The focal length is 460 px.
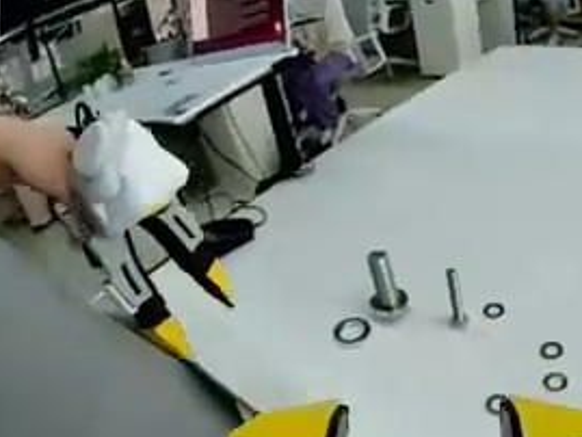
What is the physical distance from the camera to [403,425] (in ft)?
1.00

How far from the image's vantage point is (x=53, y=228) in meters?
3.54

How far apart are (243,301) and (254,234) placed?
14.1 cm

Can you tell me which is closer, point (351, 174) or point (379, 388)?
point (379, 388)

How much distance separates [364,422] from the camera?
0.32 meters

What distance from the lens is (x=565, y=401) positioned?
0.26 meters

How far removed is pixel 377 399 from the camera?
0.33 m

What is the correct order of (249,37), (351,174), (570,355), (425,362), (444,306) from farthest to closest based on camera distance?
(249,37) > (351,174) > (444,306) > (425,362) > (570,355)

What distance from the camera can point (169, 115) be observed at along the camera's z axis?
2.270ft

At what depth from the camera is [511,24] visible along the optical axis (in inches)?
144.48

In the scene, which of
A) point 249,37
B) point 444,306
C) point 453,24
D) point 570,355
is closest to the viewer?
point 570,355

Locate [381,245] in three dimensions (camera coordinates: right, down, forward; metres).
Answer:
(0.102, 0.031, 0.507)

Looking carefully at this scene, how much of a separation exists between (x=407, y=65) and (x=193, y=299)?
13.903ft

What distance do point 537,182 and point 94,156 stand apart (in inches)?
19.51

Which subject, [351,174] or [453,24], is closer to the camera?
[351,174]

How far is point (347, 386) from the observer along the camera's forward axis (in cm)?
35.4

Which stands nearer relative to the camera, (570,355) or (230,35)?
(570,355)

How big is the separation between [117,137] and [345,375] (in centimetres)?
25.4

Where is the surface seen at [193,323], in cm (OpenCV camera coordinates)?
(-11.2, 11.5, 49.7)

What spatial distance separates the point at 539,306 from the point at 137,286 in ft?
1.11

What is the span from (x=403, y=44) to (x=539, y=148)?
12.909 ft

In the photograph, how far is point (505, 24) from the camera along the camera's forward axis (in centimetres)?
368.7

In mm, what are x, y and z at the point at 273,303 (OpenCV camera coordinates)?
(-20, 90, 481)
